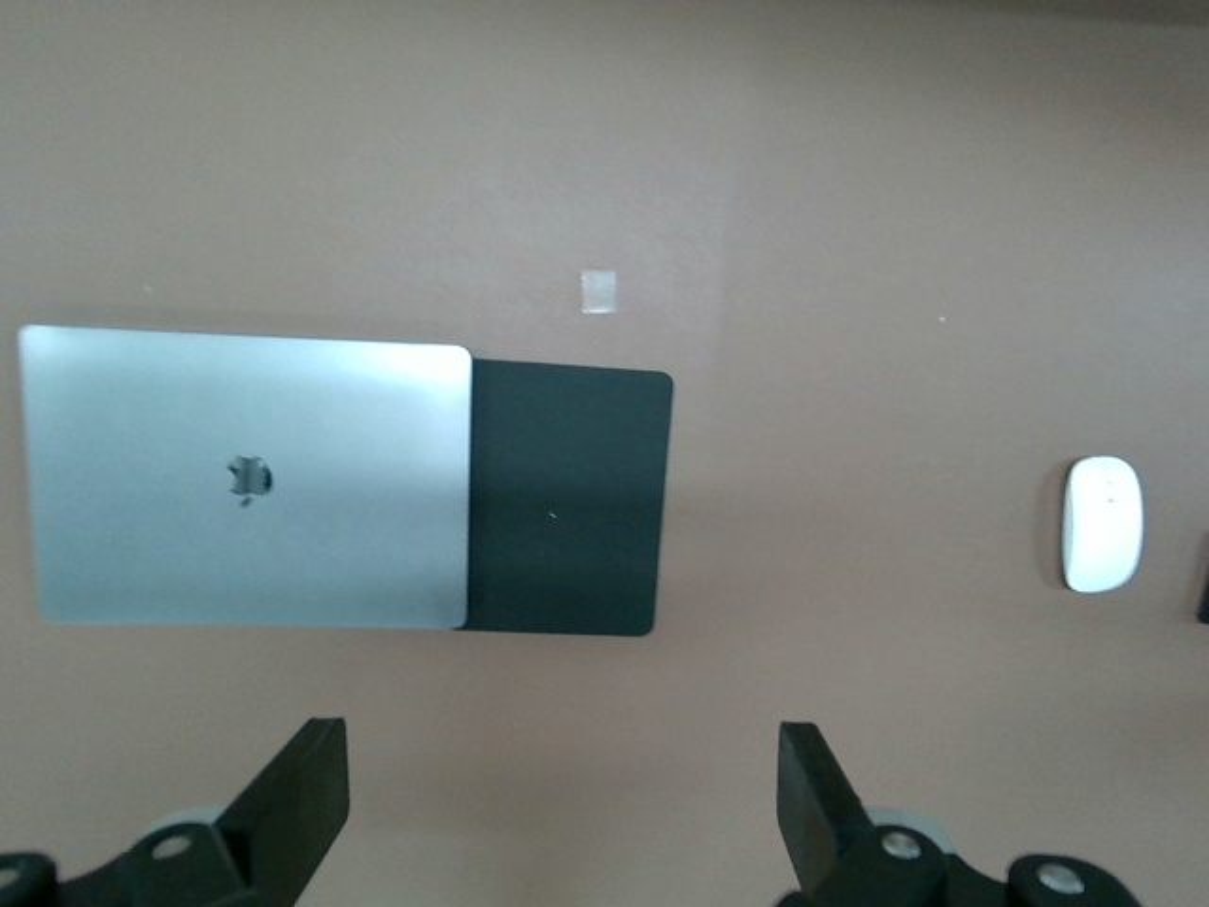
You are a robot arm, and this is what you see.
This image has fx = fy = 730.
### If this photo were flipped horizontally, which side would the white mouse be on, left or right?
left

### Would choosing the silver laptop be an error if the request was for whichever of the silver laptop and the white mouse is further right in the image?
yes

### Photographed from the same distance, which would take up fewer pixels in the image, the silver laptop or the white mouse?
the white mouse

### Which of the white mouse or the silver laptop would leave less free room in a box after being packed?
the silver laptop

